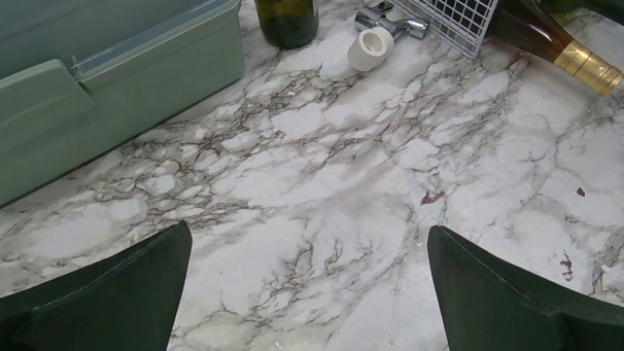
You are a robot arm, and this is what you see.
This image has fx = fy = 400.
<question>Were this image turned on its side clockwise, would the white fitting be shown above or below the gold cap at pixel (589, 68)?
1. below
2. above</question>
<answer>2.</answer>
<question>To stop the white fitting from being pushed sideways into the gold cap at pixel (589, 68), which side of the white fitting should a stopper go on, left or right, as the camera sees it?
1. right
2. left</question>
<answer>1.</answer>
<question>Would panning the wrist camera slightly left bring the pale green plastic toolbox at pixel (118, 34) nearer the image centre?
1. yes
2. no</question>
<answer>1.</answer>
